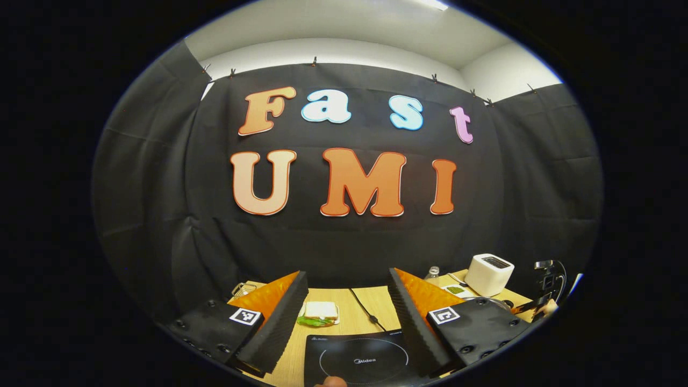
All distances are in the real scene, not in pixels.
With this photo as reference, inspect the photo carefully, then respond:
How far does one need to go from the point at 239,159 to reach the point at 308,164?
329 mm

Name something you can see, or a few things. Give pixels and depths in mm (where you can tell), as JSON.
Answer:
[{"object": "bottle", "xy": [432, 274], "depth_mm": 411}, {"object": "sandwich", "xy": [320, 313], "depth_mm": 414}, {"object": "toaster", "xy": [487, 274]}, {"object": "divided dish", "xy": [456, 291], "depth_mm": 494}, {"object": "table", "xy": [344, 308], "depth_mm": 485}, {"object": "induction cooktop", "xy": [357, 359]}]

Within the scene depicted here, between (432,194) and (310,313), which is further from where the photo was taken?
(432,194)

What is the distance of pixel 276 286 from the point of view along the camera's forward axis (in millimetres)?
107

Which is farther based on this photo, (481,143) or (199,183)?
(481,143)

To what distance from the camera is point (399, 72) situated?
75.6 centimetres

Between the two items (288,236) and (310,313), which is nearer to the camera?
(310,313)

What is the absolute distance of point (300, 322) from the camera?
365 millimetres

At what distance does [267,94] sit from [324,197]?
68.6 centimetres

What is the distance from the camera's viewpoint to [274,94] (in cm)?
69.3

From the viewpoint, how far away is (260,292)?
0.309 feet

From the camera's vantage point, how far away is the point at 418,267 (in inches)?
29.57

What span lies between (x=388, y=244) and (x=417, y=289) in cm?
67.6

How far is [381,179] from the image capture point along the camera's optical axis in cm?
71.3

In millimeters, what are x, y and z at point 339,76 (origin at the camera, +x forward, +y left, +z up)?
(728, 23, 737)

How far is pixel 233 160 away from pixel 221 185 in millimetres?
147

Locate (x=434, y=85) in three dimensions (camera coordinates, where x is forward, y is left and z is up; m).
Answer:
(0.770, -0.580, 0.799)

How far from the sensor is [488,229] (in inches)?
31.57
